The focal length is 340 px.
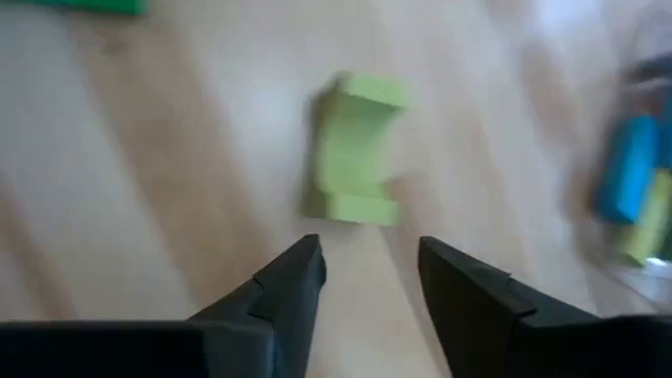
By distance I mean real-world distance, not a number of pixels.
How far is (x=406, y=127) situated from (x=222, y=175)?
0.317ft

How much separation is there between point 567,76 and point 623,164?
0.234 feet

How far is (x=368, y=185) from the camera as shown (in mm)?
167

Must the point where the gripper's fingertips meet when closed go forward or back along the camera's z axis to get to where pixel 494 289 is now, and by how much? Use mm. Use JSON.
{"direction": "back", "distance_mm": 40}

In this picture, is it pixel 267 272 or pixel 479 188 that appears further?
pixel 479 188

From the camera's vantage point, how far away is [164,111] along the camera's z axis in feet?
0.44

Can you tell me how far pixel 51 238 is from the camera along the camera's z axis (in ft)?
0.39

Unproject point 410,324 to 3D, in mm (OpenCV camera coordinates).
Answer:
(36, 69, 178)

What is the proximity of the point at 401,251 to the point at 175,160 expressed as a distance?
0.375ft

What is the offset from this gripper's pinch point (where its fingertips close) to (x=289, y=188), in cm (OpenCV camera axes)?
(-3.3, -2.0, 4.5)

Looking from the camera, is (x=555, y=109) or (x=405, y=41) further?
(x=555, y=109)

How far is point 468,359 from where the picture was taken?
7.7 centimetres

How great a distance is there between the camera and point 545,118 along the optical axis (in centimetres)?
22.7

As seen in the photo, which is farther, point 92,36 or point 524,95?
point 524,95

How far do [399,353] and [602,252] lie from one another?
0.17 m

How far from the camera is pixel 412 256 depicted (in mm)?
180

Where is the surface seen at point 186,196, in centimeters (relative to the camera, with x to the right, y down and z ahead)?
(-6.2, 0.2, 13.7)

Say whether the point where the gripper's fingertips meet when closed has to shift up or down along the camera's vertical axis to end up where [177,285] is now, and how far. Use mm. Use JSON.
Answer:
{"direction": "down", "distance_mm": 18}

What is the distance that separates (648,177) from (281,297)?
0.928 ft

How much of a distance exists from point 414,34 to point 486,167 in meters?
0.09

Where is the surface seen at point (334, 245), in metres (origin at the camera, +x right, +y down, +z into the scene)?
(-0.003, 0.025, 0.162)

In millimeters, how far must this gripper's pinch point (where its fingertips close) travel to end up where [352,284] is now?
62

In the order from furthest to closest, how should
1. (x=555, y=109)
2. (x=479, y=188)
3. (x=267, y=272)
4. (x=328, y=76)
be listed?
(x=555, y=109) > (x=479, y=188) > (x=328, y=76) > (x=267, y=272)

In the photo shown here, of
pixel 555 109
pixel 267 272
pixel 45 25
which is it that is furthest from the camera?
pixel 555 109

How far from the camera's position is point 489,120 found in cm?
20.6

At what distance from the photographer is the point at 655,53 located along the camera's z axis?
0.28 meters

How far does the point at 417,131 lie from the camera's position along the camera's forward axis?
18.4 centimetres
